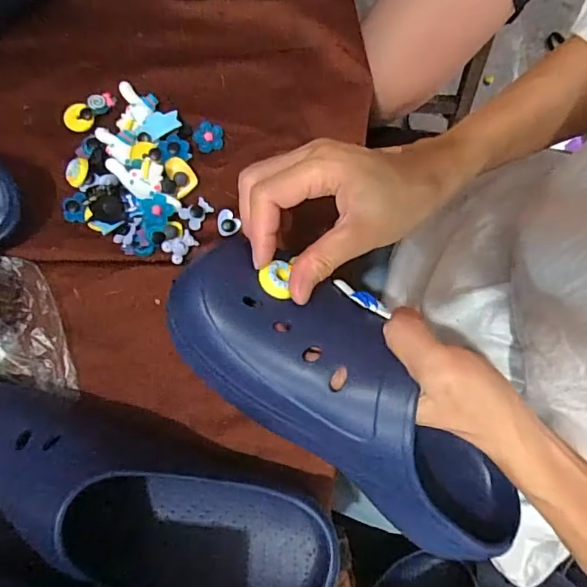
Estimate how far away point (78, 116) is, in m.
0.400
